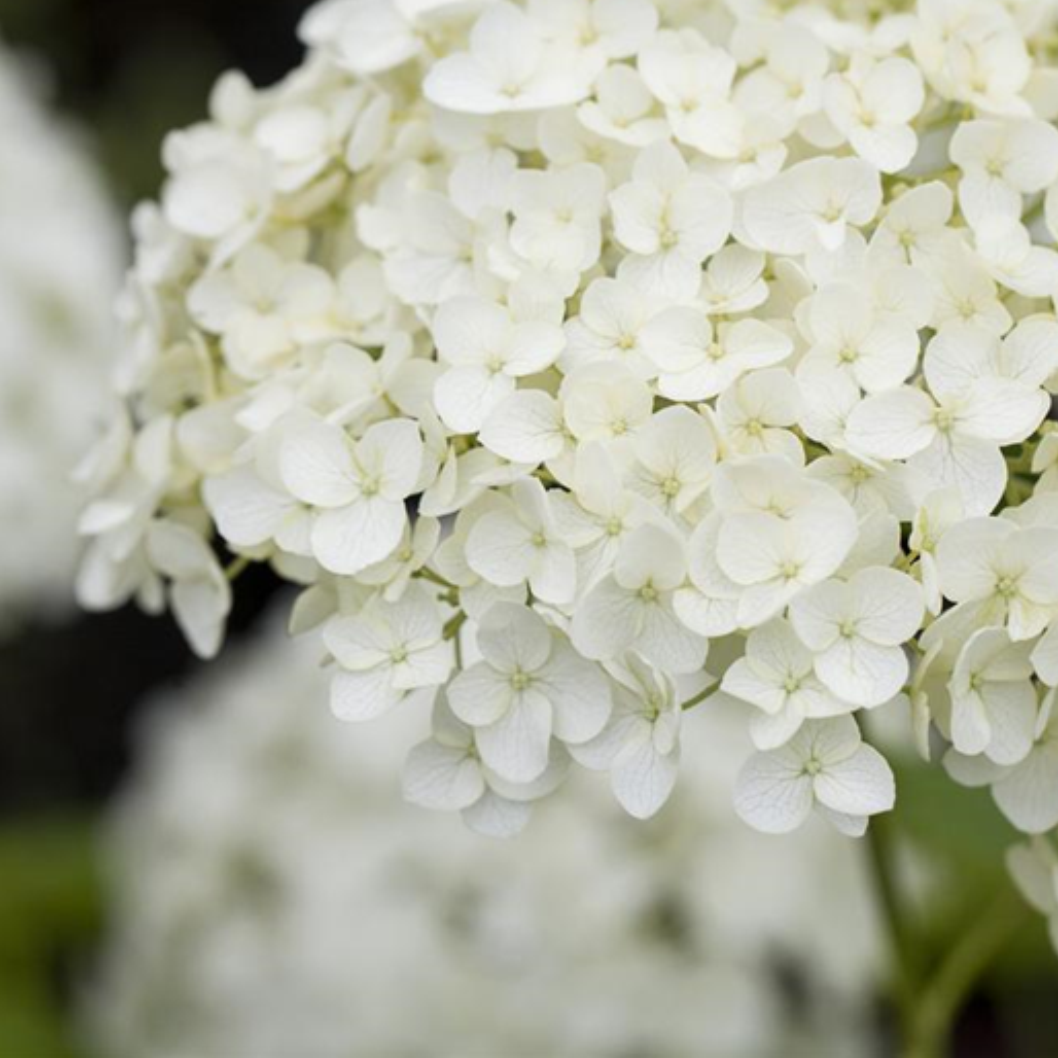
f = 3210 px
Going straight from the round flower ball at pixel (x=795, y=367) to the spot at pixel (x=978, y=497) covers 3.0 cm.
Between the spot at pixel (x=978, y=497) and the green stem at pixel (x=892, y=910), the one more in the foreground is the spot at pixel (x=978, y=497).
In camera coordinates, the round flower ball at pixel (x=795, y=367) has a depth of 41.3 cm.
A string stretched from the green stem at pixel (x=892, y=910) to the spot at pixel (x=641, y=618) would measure 9.2 cm.
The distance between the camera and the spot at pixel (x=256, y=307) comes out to 45.6 cm.
